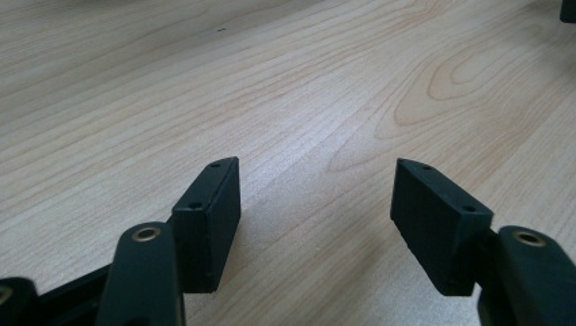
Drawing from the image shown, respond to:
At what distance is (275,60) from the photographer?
16.2cm

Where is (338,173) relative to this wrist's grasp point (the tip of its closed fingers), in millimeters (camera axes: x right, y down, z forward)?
(12, -2, 16)

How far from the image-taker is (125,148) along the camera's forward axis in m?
0.12

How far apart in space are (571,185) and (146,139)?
200 millimetres

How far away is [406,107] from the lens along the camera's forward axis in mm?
153

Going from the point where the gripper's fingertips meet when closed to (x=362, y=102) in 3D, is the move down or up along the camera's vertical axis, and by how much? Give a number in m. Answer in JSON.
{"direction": "up", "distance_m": 0.038}

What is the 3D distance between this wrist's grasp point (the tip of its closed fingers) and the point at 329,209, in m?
0.02

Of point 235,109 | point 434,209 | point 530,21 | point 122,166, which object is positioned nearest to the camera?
point 434,209

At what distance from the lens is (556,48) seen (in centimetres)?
19.7

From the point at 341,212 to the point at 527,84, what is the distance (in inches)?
5.86

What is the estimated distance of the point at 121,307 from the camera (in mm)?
46

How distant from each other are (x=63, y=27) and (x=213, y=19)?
0.08 metres

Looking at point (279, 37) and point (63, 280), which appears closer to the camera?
point (63, 280)

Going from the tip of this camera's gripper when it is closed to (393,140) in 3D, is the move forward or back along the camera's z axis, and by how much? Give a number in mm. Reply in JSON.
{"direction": "forward", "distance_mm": 28}

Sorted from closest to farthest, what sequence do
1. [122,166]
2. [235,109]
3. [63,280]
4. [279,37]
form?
[63,280], [122,166], [235,109], [279,37]

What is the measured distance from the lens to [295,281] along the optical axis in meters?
0.10

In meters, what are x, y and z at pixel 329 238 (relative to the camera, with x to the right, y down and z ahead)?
(0.017, 0.029, 0.114)

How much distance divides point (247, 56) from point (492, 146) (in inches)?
5.32

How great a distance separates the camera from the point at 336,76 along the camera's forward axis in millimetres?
159

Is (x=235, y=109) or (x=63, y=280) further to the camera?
(x=235, y=109)

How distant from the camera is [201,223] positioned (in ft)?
0.22

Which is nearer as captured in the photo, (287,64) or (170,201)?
(170,201)

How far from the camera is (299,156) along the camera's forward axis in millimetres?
132

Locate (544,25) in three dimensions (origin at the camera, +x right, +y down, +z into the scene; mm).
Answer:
(186, -100, 212)

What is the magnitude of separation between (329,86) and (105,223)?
119 mm

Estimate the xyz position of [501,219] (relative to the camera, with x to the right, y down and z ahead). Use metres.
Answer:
(0.093, 0.025, 0.126)

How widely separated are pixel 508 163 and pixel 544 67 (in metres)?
0.09
